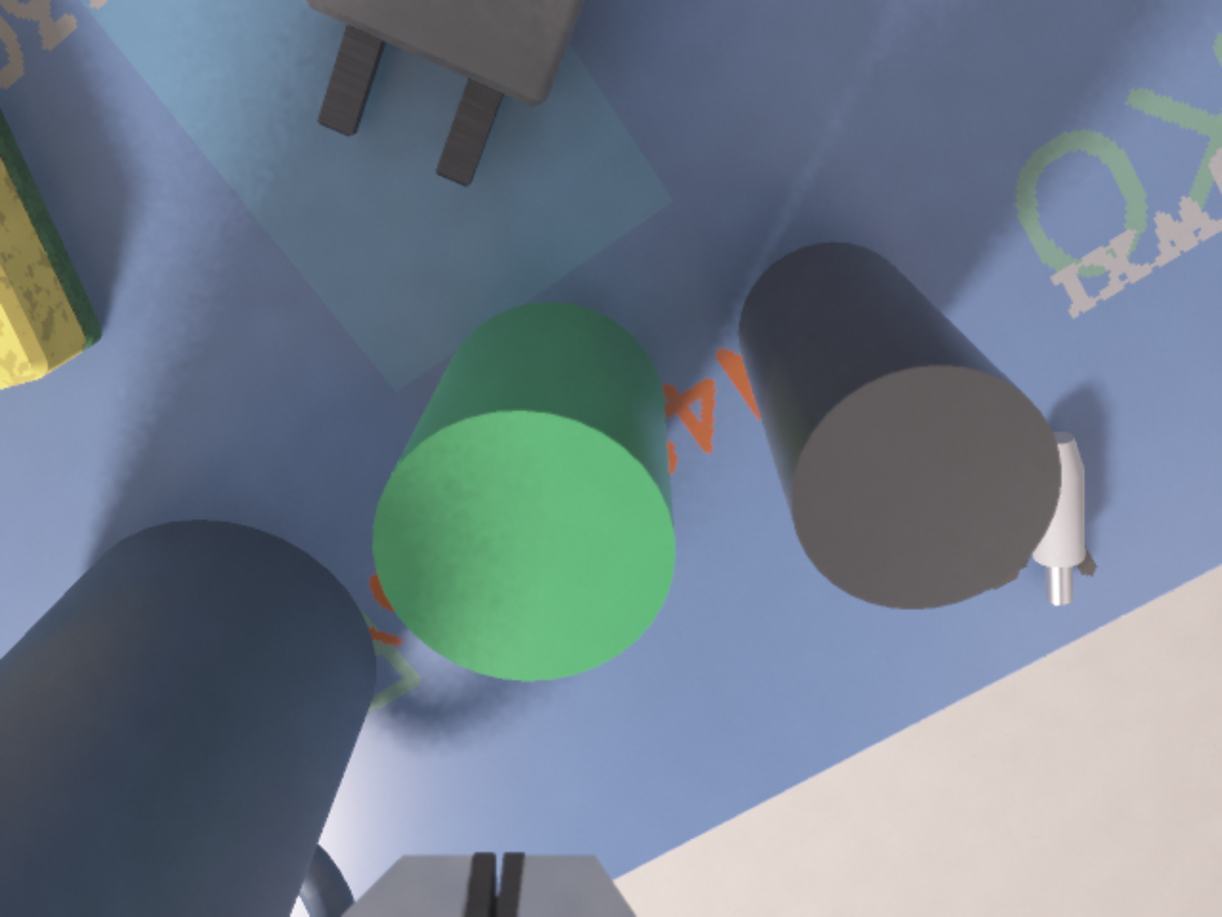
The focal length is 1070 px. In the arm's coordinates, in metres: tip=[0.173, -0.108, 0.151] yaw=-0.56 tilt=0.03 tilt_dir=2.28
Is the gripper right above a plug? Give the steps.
Plug: pixel (1064, 528)
Spot straight below the gripper: (544, 591)
Gap right in the image ≈ 0.099 m
Gap up in the image ≈ -0.013 m (as if seen from straight overhead; perspective puts the point's pixel above the landing spot)
Image right, in the arm's axes = (cos(yaw), sin(yaw)) = (cos(-0.56), sin(-0.56)) = (0.847, -0.531)
Image up, in the arm's axes = (-sin(yaw), cos(yaw)) = (0.531, 0.847)
Move = gap right × image right + gap up × image up = 0.099 × (0.847, -0.531) + (-0.013) × (0.531, 0.847) = (0.077, -0.064) m
New position = tip + move = (0.173, -0.108) + (0.077, -0.064) = (0.250, -0.172) m
Distance to move = √(0.077² + (-0.064)²) = 0.100 m
Lined up (within 0.02 m)? 0.100 ≥ 0.02, so no
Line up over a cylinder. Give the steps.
Cylinder: pixel (533, 499)
Spot straight below the gripper: (544, 591)
Gap right in the image ≈ -0.002 m
Gap up in the image ≈ 0.016 m
Image right, in the arm's axes = (cos(yaw), sin(yaw)) = (cos(-0.56), sin(-0.56)) = (0.847, -0.531)
Image up, in the arm's axes = (-sin(yaw), cos(yaw)) = (0.531, 0.847)
Move = gap right × image right + gap up × image up = -0.002 × (0.847, -0.531) + 0.016 × (0.531, 0.847) = (0.007, 0.015) m
New position = tip + move = (0.173, -0.108) + (0.007, 0.015) = (0.180, -0.093) m
Distance to move = √(0.007² + 0.015²) = 0.017 m
Lined up before the move (within 0.02 m)? 0.017 < 0.02, so yes
